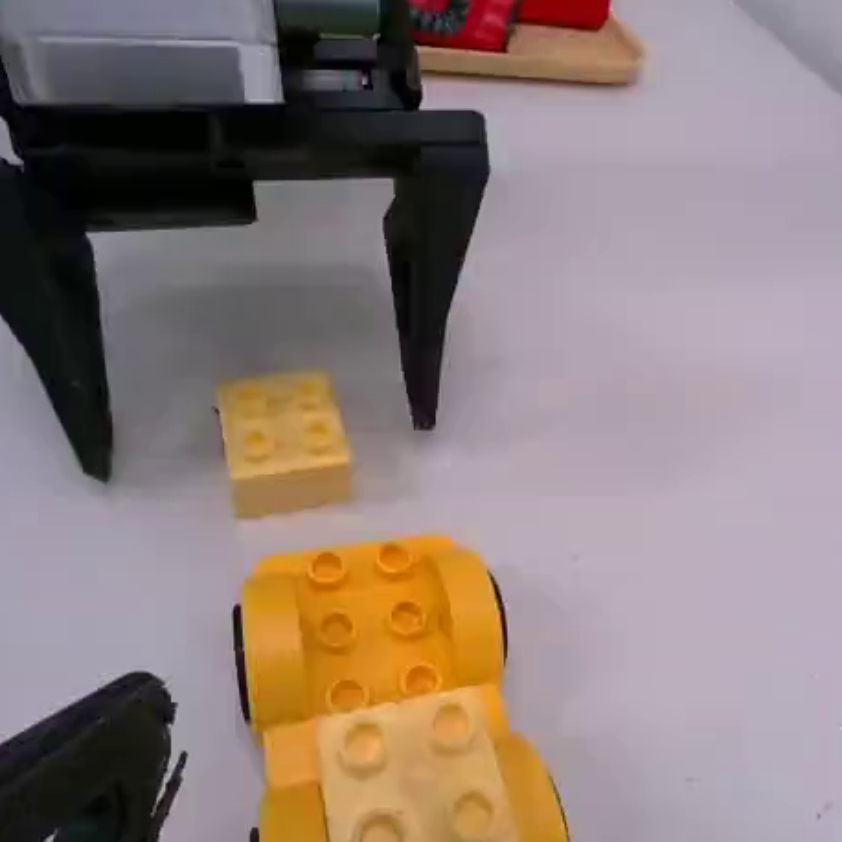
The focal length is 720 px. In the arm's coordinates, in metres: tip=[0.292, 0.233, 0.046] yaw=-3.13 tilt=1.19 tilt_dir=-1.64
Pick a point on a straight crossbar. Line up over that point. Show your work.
Straight crossbar: pixel (254, 147)
Spot straight below the gripper: (467, 806)
Error right in the image ≈ -0.063 m
Error up in the image ≈ 0.131 m
Image right, in the arm's axes = (cos(yaw), sin(yaw)) = (cos(-3.13), sin(-3.13)) = (-1.000, -0.012)
Image up, in the arm's axes = (-sin(yaw), cos(yaw)) = (0.012, -1.000)
Move = error right × image right + error up × image up = -0.063 × (-1.000, -0.012) + 0.131 × (0.012, -1.000) = (0.065, -0.130) m
Goal = tip + move = (0.292, 0.233) + (0.065, -0.130) = (0.357, 0.103) m
Distance to move = √(0.065² + (-0.130)²) = 0.145 m
Lined up before the move (within 0.02 m)? 0.145 ≥ 0.02, so no
